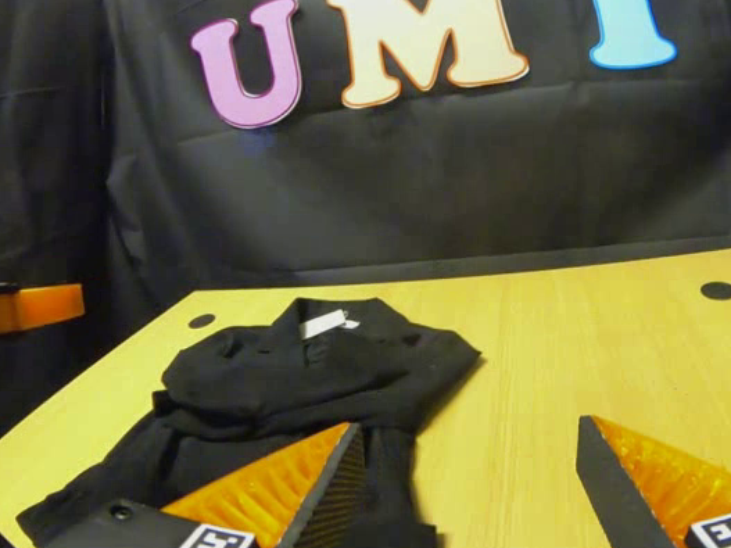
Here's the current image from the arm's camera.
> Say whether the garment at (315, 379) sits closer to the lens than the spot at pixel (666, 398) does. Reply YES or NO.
NO
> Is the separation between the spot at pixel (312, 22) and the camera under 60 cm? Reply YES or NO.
NO
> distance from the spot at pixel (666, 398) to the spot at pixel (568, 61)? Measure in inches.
Straight line: 26.6 in.
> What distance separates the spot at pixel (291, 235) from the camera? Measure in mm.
Somewhere near 1032 mm.
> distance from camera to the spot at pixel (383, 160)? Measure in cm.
Approximately 88.6 cm.
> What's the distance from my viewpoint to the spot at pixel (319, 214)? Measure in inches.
Looks like 38.8 in.
